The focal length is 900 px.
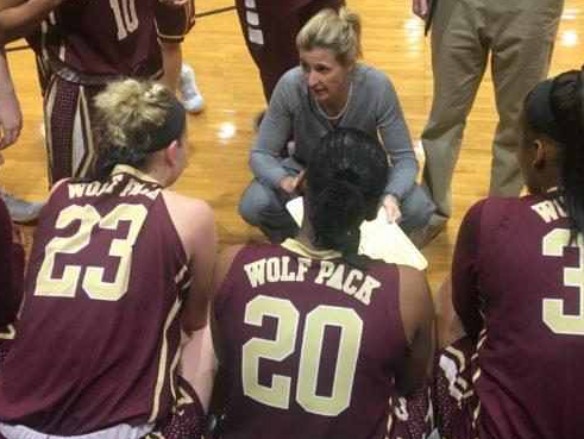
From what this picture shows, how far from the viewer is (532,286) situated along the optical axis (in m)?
2.06

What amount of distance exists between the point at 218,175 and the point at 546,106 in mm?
2423

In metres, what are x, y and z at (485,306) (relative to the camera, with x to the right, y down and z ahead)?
(0.48, 0.21, 2.21)

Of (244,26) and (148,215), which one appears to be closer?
(148,215)

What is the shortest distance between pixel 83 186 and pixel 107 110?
0.72ft

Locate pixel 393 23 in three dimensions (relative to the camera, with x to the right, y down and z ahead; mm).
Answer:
(661, -1283, 5851)

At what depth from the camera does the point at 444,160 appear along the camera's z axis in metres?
3.83

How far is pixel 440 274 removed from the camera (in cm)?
377

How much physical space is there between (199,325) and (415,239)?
5.11 ft

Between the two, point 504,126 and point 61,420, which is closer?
point 61,420

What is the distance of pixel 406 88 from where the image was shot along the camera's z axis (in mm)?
5099

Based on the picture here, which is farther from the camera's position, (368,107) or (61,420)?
(368,107)

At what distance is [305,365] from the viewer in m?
2.05

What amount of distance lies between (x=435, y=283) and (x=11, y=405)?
2.01 meters

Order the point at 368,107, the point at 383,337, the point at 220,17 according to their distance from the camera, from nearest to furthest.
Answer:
the point at 383,337, the point at 368,107, the point at 220,17

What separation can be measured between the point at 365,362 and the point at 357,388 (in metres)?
0.07

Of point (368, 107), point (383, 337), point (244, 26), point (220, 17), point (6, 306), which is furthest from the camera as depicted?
point (220, 17)

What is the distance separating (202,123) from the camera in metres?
4.87

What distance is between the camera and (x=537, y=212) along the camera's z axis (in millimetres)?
2124

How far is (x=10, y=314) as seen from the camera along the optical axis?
8.43 feet

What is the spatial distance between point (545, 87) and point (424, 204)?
1.29 m

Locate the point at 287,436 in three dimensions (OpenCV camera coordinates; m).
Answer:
(-0.01, 0.50, 2.11)

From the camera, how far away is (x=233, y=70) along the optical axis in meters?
5.37
